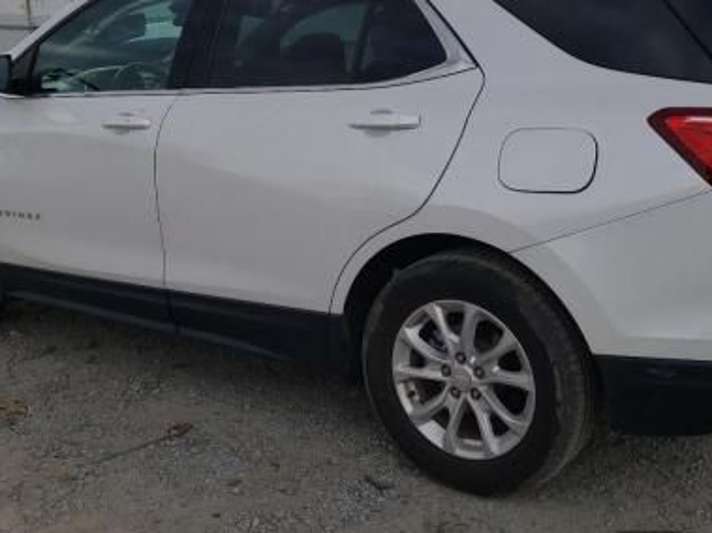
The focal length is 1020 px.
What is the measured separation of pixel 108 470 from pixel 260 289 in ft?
2.65

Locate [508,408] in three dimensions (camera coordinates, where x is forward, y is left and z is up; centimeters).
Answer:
(321, -48, -44)

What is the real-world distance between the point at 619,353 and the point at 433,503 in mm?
828

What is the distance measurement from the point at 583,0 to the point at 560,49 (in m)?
0.17

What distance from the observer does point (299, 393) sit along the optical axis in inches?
167

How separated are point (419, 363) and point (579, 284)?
68cm

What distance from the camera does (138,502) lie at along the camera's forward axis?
337 cm

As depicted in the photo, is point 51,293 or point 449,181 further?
point 51,293

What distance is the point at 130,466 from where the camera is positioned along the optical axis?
3.63m

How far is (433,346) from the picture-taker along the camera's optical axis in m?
3.30

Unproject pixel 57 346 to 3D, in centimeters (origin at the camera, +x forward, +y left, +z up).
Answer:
(485, 139, -37)

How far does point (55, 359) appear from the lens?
15.4 ft

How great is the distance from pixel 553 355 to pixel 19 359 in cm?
270

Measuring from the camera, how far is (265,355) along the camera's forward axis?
12.3ft

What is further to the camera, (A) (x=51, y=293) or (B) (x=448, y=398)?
(A) (x=51, y=293)

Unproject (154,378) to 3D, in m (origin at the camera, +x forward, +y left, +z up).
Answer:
(4.44, 0.86, -0.48)

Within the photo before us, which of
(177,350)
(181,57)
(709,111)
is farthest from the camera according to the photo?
(177,350)

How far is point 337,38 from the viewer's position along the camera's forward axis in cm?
347

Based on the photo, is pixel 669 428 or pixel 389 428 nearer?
pixel 669 428

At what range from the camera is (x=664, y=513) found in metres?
3.22

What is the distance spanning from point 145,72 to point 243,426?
1.43 m

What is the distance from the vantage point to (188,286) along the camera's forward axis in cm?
385

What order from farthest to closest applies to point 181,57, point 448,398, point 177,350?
1. point 177,350
2. point 181,57
3. point 448,398
